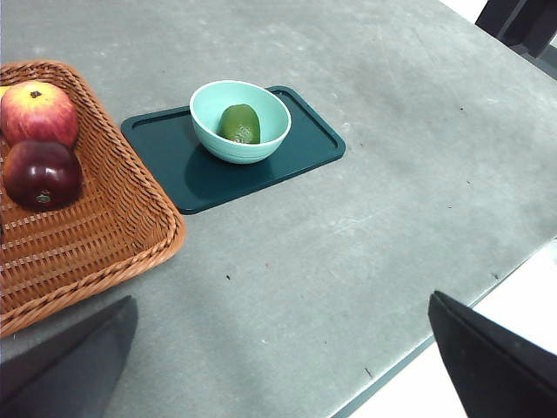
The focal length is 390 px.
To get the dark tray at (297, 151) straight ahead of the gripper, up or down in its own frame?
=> down
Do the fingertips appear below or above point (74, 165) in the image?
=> below
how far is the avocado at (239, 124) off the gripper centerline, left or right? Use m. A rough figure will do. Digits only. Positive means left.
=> 0.05
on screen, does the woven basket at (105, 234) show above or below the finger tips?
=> above
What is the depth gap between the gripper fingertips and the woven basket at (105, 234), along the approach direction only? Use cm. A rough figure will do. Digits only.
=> 24
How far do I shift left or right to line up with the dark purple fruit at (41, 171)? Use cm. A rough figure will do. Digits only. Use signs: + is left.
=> 21
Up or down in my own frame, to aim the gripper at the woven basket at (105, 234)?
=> down
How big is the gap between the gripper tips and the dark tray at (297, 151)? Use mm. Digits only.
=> 424
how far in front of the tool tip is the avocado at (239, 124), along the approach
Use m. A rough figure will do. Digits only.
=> 0.37
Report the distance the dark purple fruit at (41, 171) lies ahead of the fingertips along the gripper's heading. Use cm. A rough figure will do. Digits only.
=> 23
